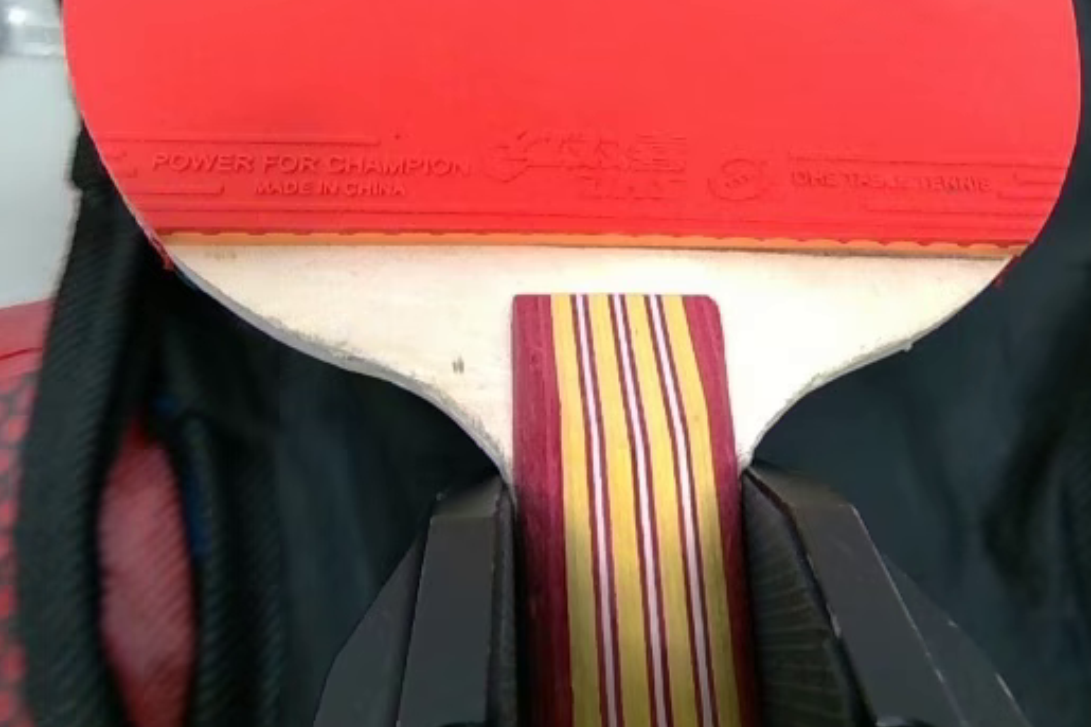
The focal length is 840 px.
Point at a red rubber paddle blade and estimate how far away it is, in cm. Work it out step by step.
Position in the image: (750, 77)
Endpoints: (75, 79), (1077, 79)
Size in the image = 1077 − 75 = 1002 px
Actual size ≈ 13.1 cm
Depth = focal length × actual size / size in the image = 840 × 13.1 / 1002 = 11.0 cm
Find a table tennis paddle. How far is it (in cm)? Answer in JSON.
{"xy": [384, 119], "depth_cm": 10.1}
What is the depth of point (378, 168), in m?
0.100
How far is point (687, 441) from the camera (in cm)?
8.7
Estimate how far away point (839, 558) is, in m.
0.070
